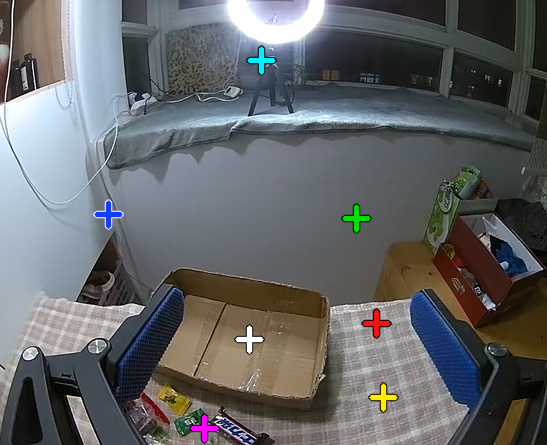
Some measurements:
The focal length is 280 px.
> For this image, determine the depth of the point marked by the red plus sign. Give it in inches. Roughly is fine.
16 inches from the camera.
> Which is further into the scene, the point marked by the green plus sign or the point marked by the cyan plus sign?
The point marked by the cyan plus sign, I'd say.
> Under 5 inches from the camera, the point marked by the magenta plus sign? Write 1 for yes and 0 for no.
0
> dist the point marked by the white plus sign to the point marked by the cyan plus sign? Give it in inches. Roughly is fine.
About 48 inches.
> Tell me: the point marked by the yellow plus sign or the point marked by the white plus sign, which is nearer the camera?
The point marked by the yellow plus sign is nearer the lens.
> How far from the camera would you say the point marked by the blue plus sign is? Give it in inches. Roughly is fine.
The camera is 32 inches from the point marked by the blue plus sign.
